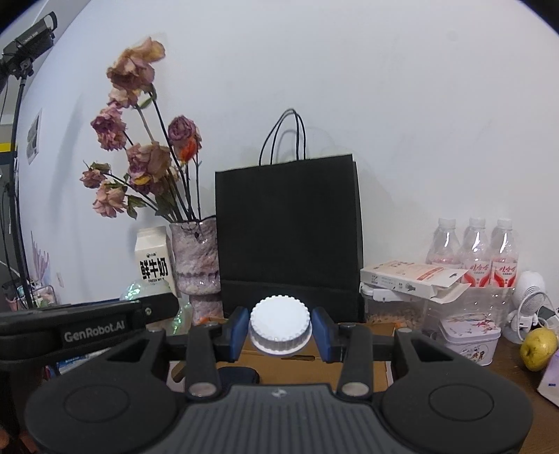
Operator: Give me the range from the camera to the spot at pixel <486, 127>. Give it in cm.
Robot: 32.7cm
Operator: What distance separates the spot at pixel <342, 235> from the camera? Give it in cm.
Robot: 36.8cm
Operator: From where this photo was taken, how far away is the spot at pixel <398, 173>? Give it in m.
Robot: 0.422m
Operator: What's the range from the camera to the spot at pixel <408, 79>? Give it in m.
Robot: 0.365m
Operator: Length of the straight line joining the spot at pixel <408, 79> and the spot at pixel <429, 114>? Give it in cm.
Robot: 8.0cm
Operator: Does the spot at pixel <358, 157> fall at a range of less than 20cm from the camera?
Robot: No
